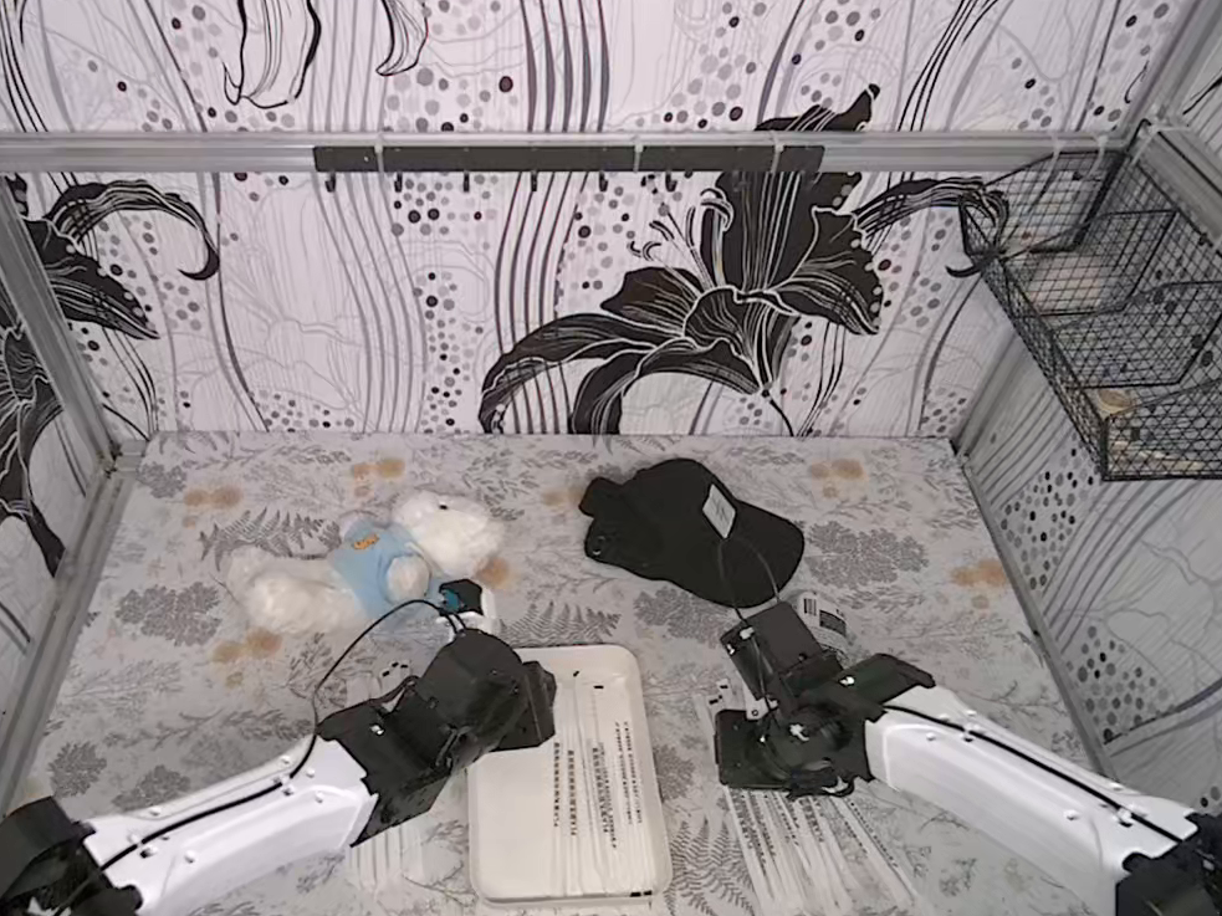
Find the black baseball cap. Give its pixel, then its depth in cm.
(676, 522), 107.4 cm
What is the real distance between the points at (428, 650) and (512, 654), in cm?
37.6
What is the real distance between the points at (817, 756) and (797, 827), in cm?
28.8
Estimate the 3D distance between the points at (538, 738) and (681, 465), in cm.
50.1
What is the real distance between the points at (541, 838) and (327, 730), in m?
0.366
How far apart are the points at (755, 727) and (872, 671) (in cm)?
16.0
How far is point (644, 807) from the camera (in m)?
0.913
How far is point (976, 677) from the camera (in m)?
1.008
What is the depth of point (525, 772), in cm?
93.5
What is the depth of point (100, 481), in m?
1.267
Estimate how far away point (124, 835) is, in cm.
46.6
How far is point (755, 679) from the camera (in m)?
0.722
